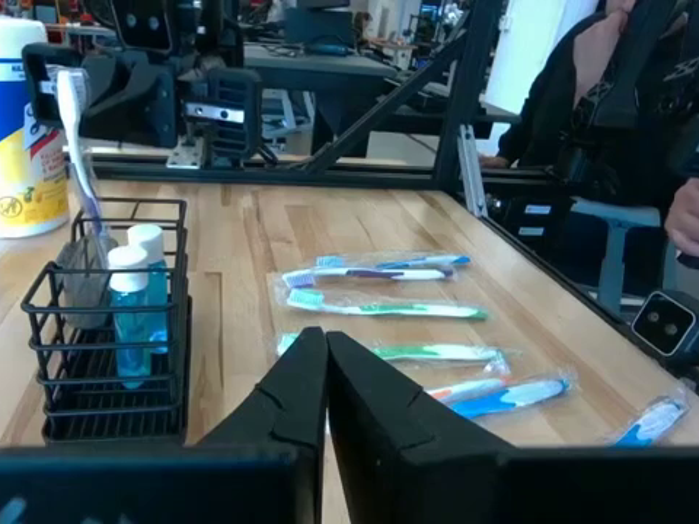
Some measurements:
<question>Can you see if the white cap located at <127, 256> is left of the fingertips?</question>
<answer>Yes.</answer>
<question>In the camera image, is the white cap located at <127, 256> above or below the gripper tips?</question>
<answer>Above.</answer>
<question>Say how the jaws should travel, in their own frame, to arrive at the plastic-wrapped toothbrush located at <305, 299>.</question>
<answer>Right 0.9 centimeters, then down 11.5 centimeters, then forward 28.8 centimeters.</answer>
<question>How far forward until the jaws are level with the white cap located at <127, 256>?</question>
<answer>~15.5 centimeters.</answer>
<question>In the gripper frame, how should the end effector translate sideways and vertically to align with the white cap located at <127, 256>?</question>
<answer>Left 9.8 centimeters, then down 3.1 centimeters.</answer>
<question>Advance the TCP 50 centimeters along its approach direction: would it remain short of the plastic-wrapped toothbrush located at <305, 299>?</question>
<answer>No.</answer>
